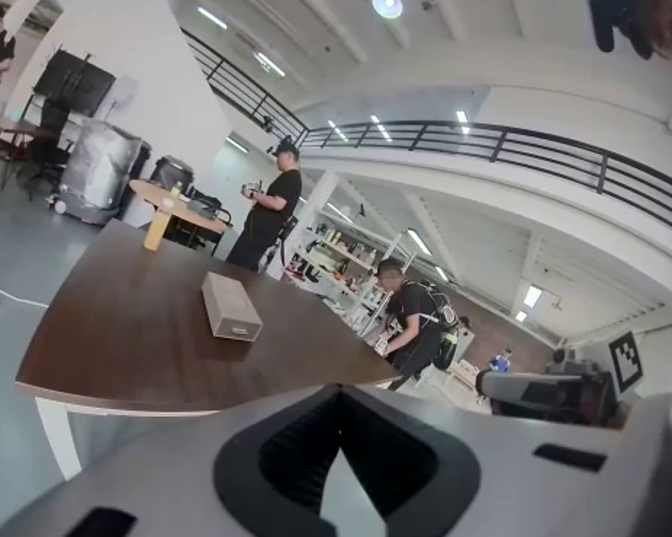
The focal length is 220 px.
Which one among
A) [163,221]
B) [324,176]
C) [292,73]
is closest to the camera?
[163,221]

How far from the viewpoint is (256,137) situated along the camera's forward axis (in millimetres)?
4754

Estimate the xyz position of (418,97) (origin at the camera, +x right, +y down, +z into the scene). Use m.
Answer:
(1.749, -3.637, 3.851)

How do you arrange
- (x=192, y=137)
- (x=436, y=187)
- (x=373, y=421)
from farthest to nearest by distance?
1. (x=192, y=137)
2. (x=436, y=187)
3. (x=373, y=421)

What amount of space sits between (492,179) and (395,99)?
3.648 m

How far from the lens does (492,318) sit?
15.938 feet

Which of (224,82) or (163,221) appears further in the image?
(224,82)

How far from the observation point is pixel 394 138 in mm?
3290

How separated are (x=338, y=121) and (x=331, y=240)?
4.016m

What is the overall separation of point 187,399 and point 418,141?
12.584 feet

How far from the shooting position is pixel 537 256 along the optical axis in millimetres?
2425

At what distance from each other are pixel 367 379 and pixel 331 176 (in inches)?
149.46

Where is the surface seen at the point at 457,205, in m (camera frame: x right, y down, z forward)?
(1.464, -0.768, 2.404)

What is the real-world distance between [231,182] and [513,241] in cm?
622.0

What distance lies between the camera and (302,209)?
395.9 cm

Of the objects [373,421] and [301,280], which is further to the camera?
[301,280]

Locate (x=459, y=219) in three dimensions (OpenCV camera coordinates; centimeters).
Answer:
(205.8, -82.3, 336.0)

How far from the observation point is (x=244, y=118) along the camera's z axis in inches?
173.17

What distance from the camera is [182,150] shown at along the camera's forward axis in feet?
9.352

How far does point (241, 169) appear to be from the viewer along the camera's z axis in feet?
17.391

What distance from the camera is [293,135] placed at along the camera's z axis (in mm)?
5427

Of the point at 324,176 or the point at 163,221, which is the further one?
the point at 324,176

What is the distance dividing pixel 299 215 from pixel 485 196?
2.965 metres
